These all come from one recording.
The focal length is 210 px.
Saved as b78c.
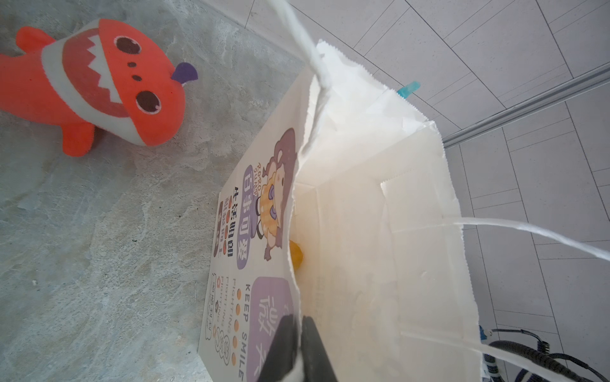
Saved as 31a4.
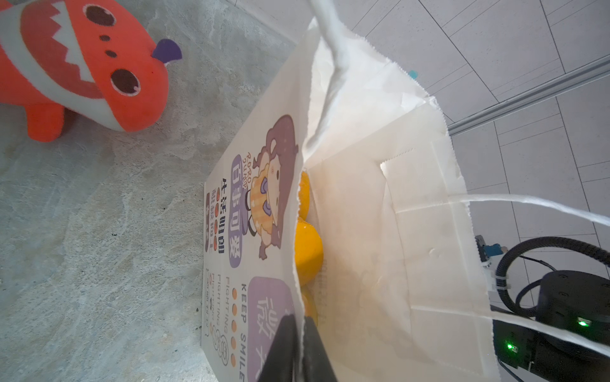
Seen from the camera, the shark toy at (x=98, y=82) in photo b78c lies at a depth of 21 centimeters.
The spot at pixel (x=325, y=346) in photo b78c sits 24 centimeters from the camera.
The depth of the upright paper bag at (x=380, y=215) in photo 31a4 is 22 centimeters.
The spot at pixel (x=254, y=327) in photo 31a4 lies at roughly 12 centimeters from the camera.
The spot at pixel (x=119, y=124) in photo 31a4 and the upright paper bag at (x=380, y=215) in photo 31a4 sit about 29 centimeters from each other.
